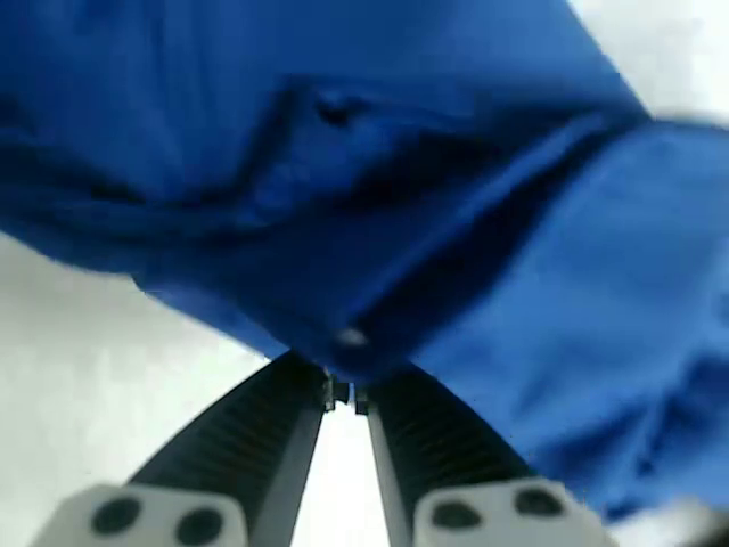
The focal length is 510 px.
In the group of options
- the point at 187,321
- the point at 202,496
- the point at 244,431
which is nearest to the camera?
the point at 202,496

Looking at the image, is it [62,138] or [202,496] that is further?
[62,138]

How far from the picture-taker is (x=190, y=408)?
0.552 feet

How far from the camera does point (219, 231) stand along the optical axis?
13.4 centimetres

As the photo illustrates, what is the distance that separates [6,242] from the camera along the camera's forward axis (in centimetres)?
14.6

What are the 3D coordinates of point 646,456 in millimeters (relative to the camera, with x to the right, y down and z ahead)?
(86, 58, 164)

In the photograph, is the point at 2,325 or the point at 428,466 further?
the point at 2,325

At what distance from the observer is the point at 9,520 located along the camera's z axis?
0.191m

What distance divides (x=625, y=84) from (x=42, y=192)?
149mm

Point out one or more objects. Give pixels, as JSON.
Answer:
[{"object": "blue shirt", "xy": [376, 205]}]

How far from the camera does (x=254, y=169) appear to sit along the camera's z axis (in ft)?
0.431

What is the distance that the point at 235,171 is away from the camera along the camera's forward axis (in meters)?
0.132

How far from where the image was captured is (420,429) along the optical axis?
98mm

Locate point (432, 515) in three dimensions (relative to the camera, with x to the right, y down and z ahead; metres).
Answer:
(0.008, 0.034, 0.073)

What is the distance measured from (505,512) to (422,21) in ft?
0.354

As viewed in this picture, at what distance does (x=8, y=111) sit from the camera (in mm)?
127

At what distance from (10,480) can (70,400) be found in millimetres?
48
